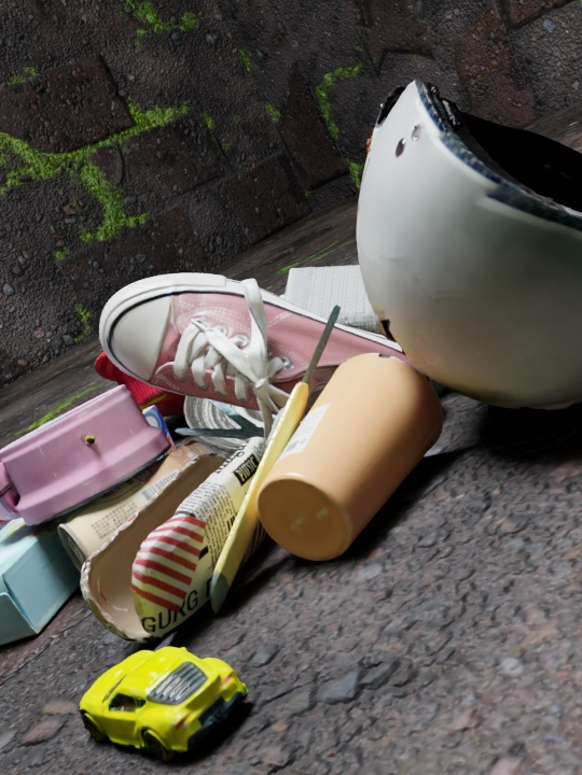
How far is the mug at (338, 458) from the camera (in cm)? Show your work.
Edges: (415, 369), (274, 541)
Actual size across the view ≈ 13.1 cm
Size in the image = √((415 − 274)² + (541 − 369)²) = 222 px
Focal length ≈ 990 px
Distance = focal length × actual size / size in the image = 990 × 13.1 / 222 = 58.4 cm
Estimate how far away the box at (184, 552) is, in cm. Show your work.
Edges: (89, 608), (265, 440)
Actual size across the view ≈ 14.4 cm
Size in the image = √((265 − 89)² + (608 − 440)²) = 243 px
Distance = focal length × actual size / size in the image = 990 × 14.4 / 243 = 58.7 cm
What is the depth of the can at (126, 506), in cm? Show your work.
Edges: (67, 556), (195, 442)
Actual size across the view ≈ 12.0 cm
Size in the image = √((195 − 67)² + (556 − 442)²) = 171 px
Distance = focal length × actual size / size in the image = 990 × 12.0 / 171 = 69.5 cm
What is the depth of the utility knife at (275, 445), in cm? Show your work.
Edges: (338, 307), (213, 613)
Actual size across the view ≈ 19.8 cm
Size in the image = √((338 − 213)² + (613 − 307)²) = 331 px
Distance = focal length × actual size / size in the image = 990 × 19.8 / 331 = 59.2 cm
